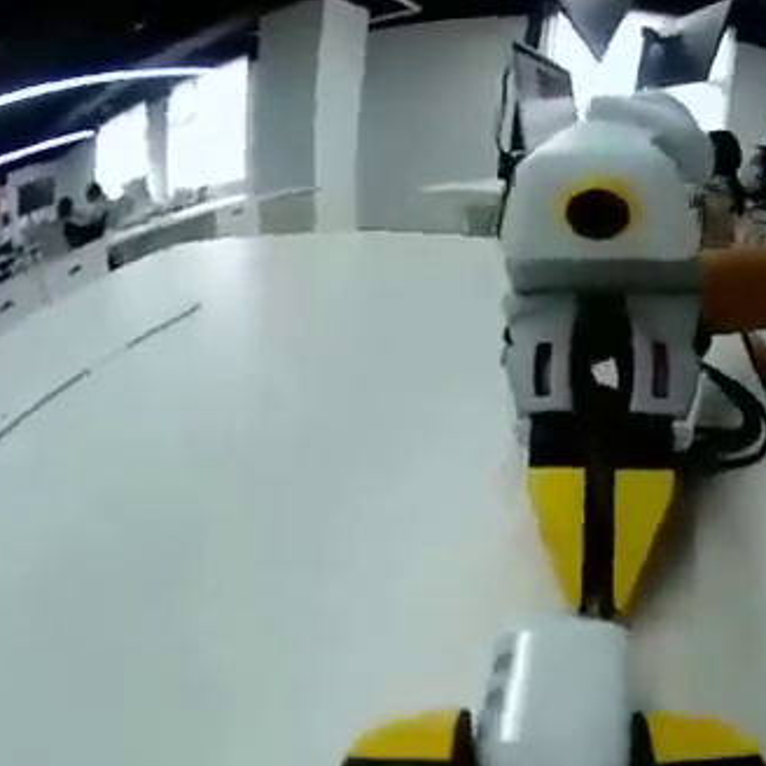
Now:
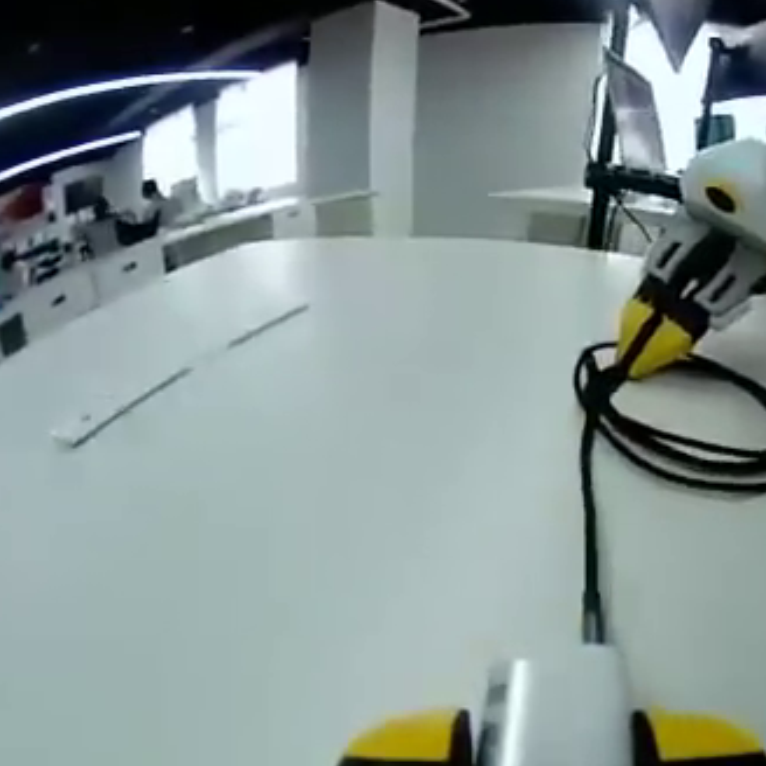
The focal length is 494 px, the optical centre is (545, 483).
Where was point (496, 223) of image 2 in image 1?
[435, 217]
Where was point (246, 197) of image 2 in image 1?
[195, 195]
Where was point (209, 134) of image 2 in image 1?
[160, 131]
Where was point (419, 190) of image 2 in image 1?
[364, 185]
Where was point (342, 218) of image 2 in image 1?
[284, 215]
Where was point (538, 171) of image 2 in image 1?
[482, 165]
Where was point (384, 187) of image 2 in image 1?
[327, 183]
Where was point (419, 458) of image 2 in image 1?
[236, 436]
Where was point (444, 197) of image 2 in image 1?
[387, 192]
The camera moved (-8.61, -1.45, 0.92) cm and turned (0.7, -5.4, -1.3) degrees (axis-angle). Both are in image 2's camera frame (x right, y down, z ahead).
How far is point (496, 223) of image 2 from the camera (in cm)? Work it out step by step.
Same point in image 1: (435, 217)
Lens distortion: too large to triangulate
Depth ≈ 438.1 cm
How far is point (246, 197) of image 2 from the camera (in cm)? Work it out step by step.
Same point in image 1: (195, 195)
Lens distortion: too large to triangulate
Depth ≈ 386.3 cm
